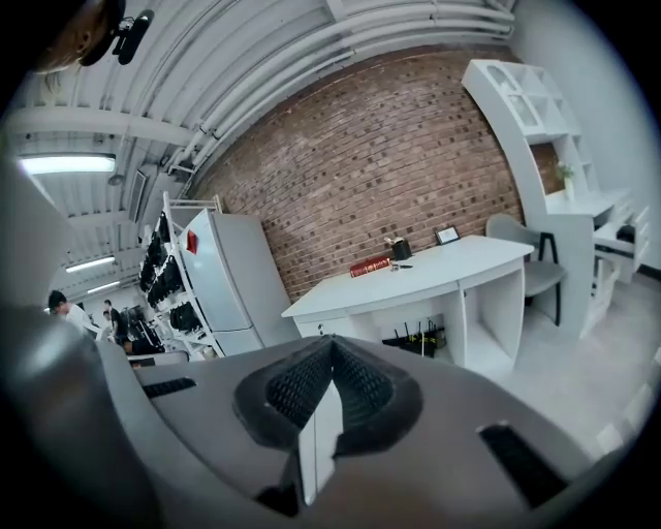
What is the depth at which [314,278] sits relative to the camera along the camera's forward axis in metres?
1.340

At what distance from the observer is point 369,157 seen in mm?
1000

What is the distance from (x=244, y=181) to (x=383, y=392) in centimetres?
184.8

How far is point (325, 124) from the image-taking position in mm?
1029

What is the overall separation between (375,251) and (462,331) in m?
0.749

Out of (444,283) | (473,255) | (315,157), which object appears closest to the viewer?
(444,283)

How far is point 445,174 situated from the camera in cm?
85.7

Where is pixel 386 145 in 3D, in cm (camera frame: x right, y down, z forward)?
(39.9, -84.8, 94.0)

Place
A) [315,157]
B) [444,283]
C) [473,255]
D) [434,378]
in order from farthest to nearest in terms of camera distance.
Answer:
[315,157]
[473,255]
[444,283]
[434,378]

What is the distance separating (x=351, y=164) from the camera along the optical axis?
105.0 cm

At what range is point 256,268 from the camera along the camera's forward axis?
3.749 feet

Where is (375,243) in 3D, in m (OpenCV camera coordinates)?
(0.322, -0.139, 1.120)

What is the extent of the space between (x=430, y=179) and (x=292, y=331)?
161.9 centimetres

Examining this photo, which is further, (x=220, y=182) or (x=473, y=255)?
(x=220, y=182)

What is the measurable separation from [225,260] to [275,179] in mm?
850

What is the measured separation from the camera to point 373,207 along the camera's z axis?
1071 millimetres

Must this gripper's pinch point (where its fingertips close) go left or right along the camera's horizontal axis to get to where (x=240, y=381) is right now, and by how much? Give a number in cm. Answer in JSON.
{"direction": "left", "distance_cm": 3.1}

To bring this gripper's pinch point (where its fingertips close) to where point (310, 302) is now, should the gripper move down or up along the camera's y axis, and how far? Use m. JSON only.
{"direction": "down", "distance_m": 0.169}

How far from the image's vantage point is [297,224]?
50.65 inches

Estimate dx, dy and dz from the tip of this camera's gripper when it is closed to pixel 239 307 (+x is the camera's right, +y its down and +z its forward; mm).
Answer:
(-581, 235, 779)

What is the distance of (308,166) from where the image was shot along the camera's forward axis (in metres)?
1.153

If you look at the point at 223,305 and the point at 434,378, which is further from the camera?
the point at 223,305

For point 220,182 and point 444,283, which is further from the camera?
point 220,182

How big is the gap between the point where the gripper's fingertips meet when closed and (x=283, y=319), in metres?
1.268

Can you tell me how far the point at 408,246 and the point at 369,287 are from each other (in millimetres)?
459

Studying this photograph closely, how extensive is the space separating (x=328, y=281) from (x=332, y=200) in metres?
0.620

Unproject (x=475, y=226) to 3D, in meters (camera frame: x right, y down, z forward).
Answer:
(1.020, -0.251, 0.860)
